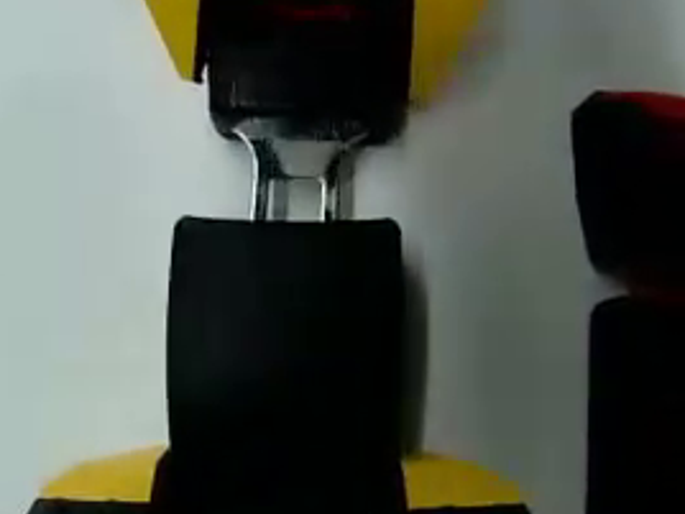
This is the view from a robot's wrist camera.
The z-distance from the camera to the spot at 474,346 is 14.1 cm.
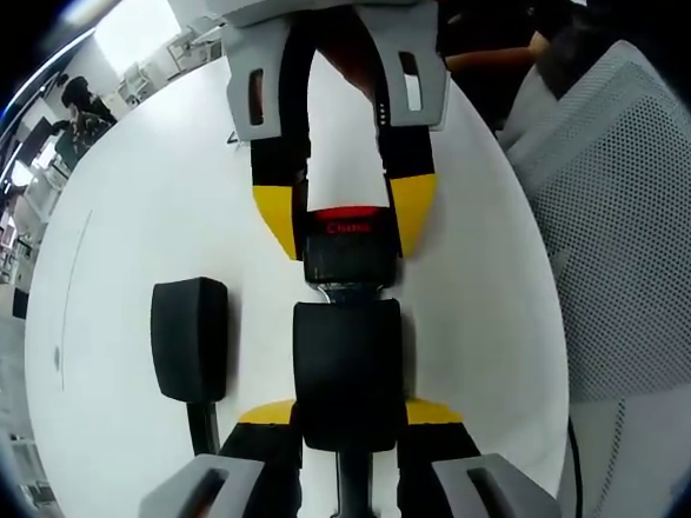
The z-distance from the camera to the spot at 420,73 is 7.8 cm.
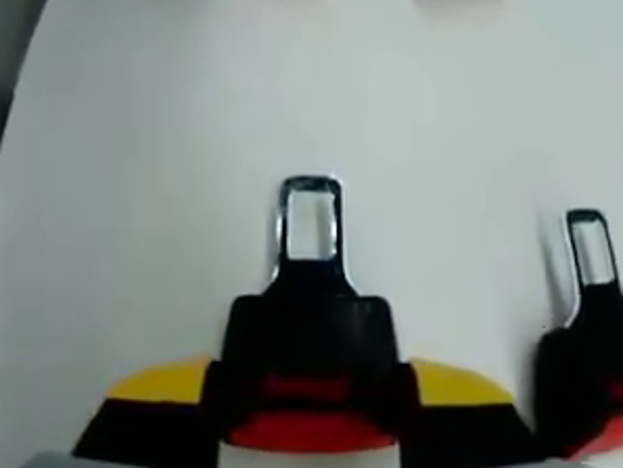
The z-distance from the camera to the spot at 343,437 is 11.3 cm.
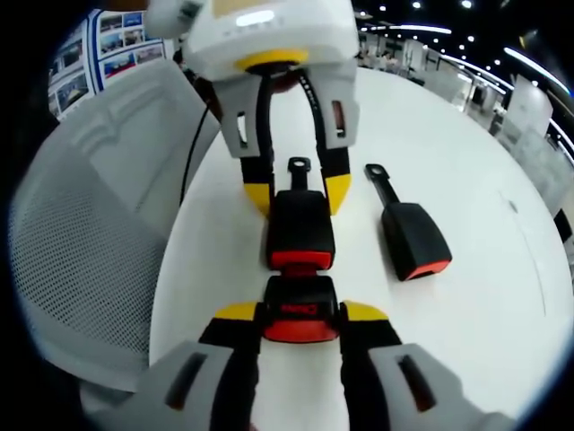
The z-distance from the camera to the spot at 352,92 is 9.9 cm.
